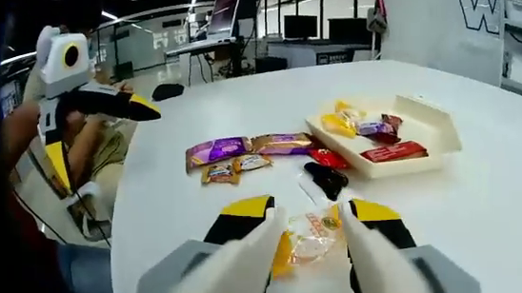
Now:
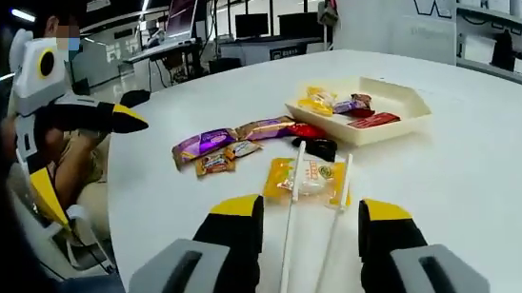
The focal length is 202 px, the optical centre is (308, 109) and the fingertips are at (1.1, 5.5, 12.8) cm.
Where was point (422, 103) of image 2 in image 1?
[454, 134]
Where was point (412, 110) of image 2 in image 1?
[442, 142]
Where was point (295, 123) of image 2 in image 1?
[311, 143]
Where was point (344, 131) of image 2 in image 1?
[359, 162]
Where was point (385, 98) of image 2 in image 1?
[417, 121]
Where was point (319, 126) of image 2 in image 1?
[334, 151]
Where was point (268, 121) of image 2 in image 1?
[283, 136]
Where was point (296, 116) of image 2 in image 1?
[315, 134]
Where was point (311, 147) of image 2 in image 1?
[319, 178]
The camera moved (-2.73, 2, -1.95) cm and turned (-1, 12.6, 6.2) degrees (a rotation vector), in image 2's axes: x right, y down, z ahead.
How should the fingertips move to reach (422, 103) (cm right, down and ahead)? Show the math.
Same point in image 1: (454, 134)
Lens distortion: too large to triangulate
Depth ≈ 26.2 cm
Right of the camera ≈ 16.8 cm
Down from the camera ≈ -0.9 cm
Offset = (right, down, depth) - fingertips = (16.8, -0.9, 26.2) - (1.1, 5.5, 12.8) = (15.7, -6.4, 13.4) cm
Would the fingertips close on that exact spot? no
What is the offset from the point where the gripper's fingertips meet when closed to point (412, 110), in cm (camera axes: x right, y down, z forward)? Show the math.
Same point in image 1: (442, 142)
Lens distortion: too large to triangulate
Depth ≈ 28.4 cm
Right of the camera ≈ 16.3 cm
Down from the camera ≈ 0.3 cm
Offset = (right, down, depth) - fingertips = (16.3, 0.3, 28.4) - (1.1, 5.5, 12.8) = (15.2, -5.2, 15.6) cm
Would the fingertips close on that exact spot? no
